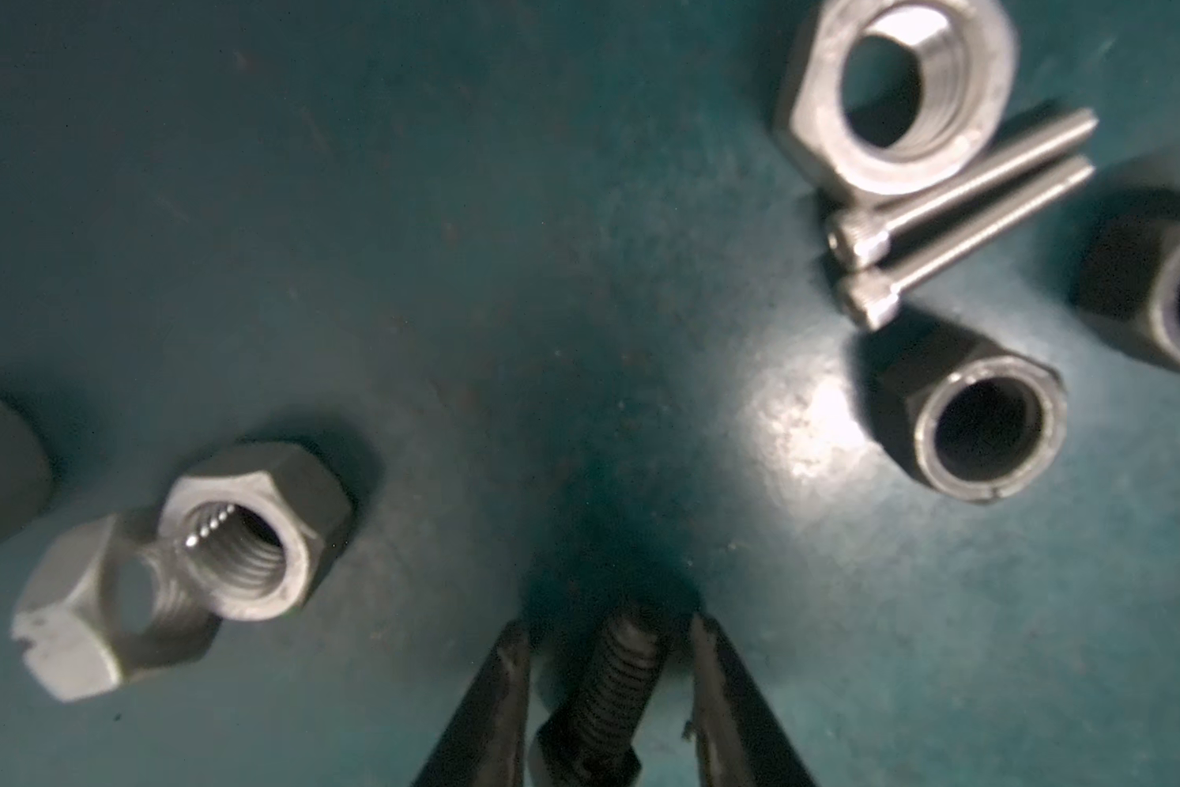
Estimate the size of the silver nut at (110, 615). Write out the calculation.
True span ≈ 2.3 cm
Edge pixels: (78, 527), (135, 680)
Span in the image = √((135 − 78)² + (680 − 527)²) = 163 px
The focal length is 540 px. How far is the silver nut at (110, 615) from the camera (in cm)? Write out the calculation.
Distance = focal length × true span ÷ span in the image = 540 × 2.3 ÷ 163 = 7.6 cm
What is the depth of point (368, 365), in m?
0.085
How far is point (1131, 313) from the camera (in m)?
0.071
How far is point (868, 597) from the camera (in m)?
0.093
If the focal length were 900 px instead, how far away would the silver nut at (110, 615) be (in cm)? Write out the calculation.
Distance = focal length × true span ÷ span in the image = 900 × 2.3 ÷ 163 = 12.7 cm
